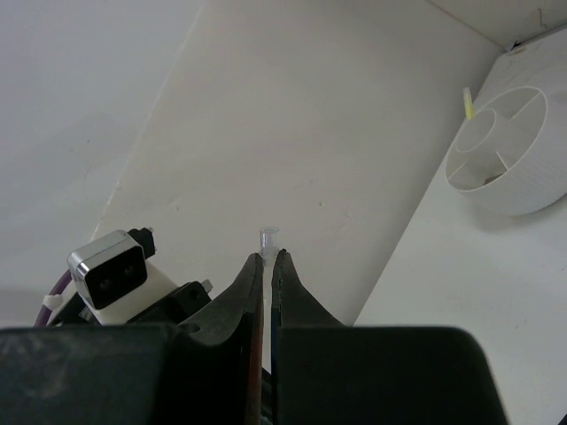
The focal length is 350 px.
The spot at pixel <378, 132> appears at a camera distance of 71.5 cm.
As the crow flies, the spot at pixel <378, 132> to the spot at pixel <553, 186> is 36.9 cm.
The photo places the spot at pixel <195, 292> at a depth of 26.2 cm.
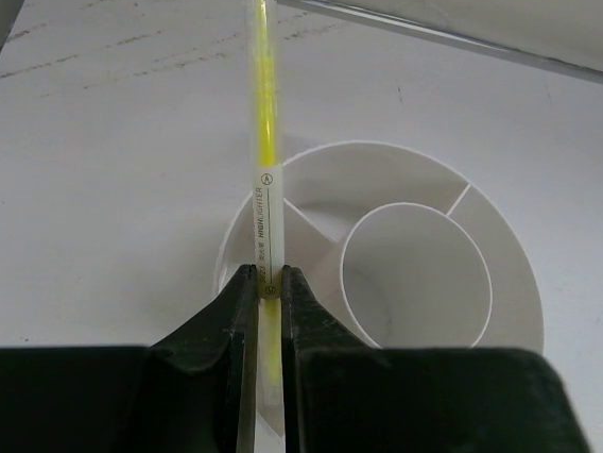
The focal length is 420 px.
The spot at pixel <0, 193> appears at a camera distance of 24.4 cm.
As the crow flies, the spot at pixel <20, 42> to the spot at pixel <72, 29> is 3.6 cm.
The photo places the spot at pixel <85, 99> at a depth of 27.8 cm.
